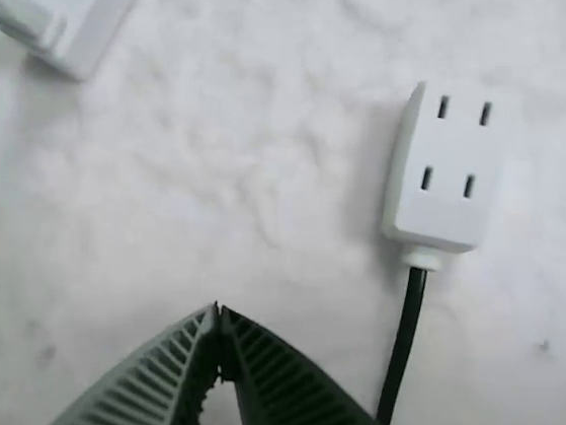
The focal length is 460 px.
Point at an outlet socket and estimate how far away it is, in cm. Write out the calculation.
Pixel: (439, 170)
Opposite edges: (429, 247), (456, 96)
Apparent size = √((456 − 429)² + (247 − 96)²) = 153 px
Real size ≈ 4.0 cm
Distance = focal length × real size / apparent size = 460 × 4.0 / 153 = 12.0 cm
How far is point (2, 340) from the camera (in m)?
0.159
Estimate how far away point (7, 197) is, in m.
0.157
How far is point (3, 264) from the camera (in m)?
0.158
